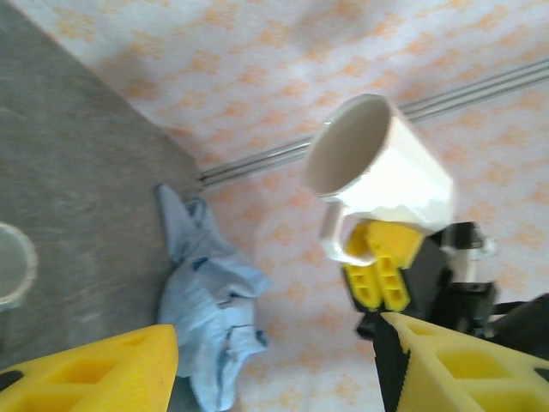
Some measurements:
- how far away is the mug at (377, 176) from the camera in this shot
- 21.3 cm
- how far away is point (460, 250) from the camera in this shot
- 28.9 cm
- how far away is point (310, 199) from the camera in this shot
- 82.8 cm
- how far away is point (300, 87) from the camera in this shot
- 66.7 cm
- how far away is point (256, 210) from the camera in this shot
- 86.0 cm
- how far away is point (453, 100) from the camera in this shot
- 77.6 cm
